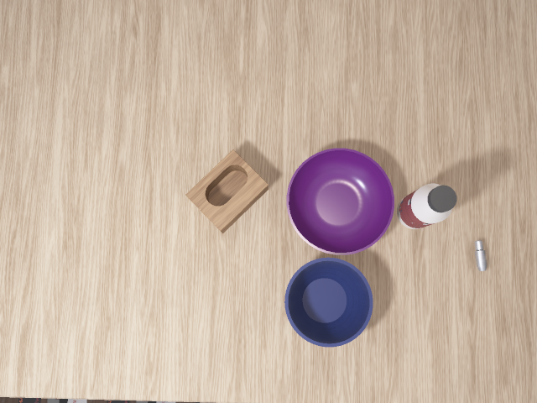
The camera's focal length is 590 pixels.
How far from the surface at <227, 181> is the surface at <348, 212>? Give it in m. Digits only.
0.17
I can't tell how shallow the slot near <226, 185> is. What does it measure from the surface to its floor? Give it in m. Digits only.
0.04
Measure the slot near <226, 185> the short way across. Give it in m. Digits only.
0.03
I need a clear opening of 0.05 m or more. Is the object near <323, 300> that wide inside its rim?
yes
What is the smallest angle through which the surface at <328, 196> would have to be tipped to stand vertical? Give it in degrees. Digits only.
90
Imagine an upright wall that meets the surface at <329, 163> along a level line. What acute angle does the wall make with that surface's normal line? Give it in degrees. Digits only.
46
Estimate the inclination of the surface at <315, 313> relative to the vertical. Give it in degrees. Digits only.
89
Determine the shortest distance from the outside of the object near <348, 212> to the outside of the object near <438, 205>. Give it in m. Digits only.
0.01
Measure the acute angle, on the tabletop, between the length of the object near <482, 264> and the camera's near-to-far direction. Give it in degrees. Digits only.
7
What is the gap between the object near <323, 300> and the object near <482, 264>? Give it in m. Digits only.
0.16
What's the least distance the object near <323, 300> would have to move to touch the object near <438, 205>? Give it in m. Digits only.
0.09
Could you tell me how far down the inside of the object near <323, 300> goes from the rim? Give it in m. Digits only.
0.05
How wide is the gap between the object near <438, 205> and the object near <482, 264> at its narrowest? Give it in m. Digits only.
0.06
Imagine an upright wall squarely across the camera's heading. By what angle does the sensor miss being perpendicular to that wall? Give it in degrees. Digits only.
8
